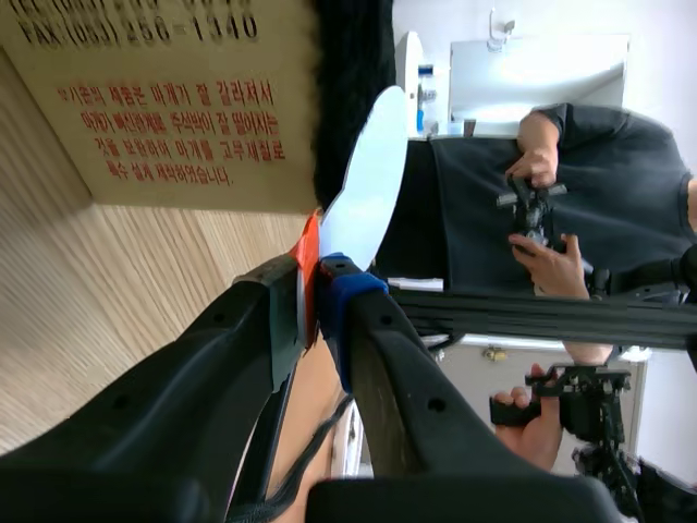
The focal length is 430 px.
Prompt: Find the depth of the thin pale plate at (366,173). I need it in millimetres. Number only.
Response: 145

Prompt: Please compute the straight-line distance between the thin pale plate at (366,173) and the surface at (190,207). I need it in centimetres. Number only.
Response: 6.8

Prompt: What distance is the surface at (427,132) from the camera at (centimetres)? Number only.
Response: 245.3

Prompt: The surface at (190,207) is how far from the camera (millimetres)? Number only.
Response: 159

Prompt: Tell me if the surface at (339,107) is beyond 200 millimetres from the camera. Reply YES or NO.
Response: NO

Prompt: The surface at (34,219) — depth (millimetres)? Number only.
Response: 144

